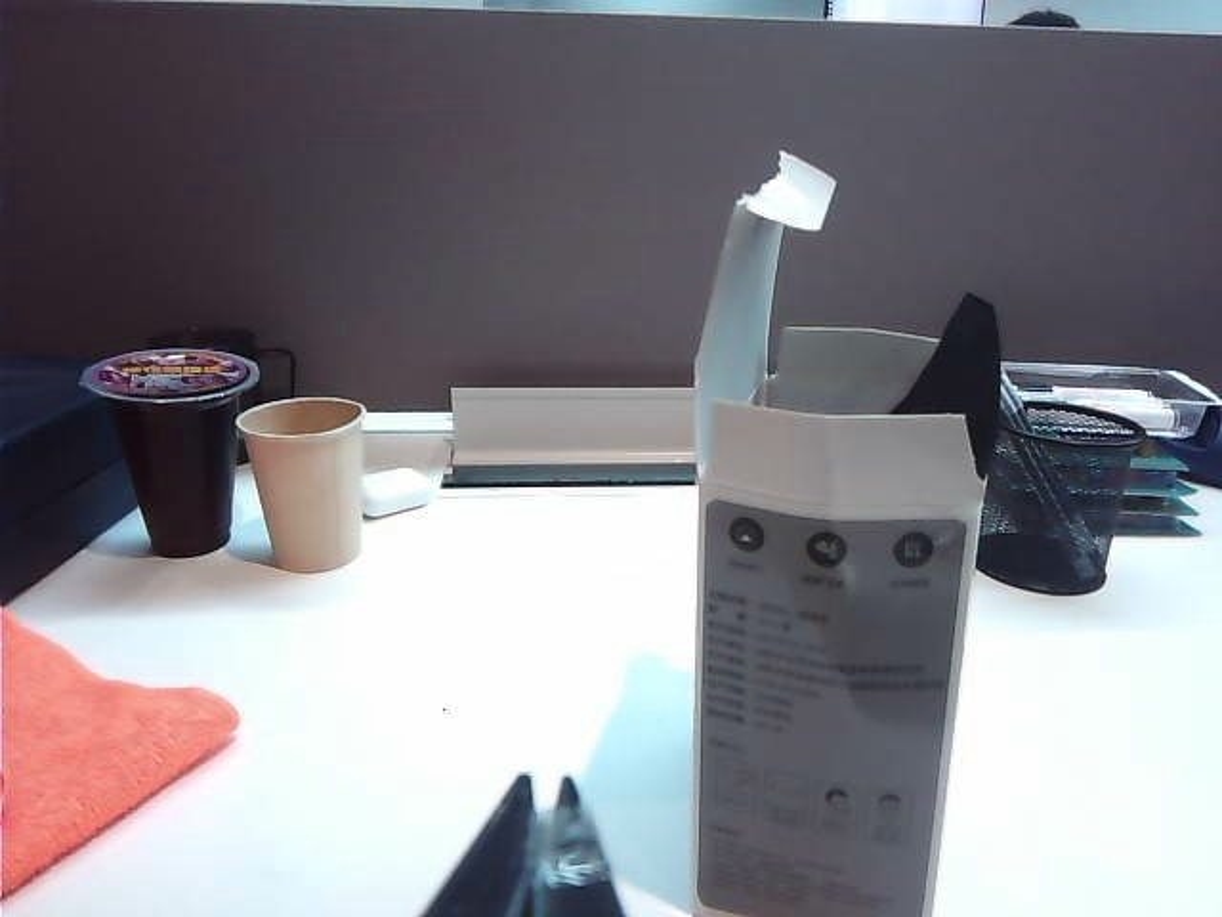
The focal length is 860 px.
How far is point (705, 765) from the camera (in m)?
0.286
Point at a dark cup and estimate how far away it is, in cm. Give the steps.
Pixel: (174, 449)
Edges: (169, 348), (169, 556)
Apparent size = 556 - 348 = 208 px
True size: about 13.3 cm
Depth = focal length * true size / apparent size = 860 * 13.3 / 208 = 55.0 cm
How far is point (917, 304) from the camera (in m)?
0.774
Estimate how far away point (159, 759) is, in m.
0.359
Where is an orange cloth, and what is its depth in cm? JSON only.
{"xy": [86, 755], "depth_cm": 36.0}
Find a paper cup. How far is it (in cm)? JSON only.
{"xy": [302, 484], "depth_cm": 51.4}
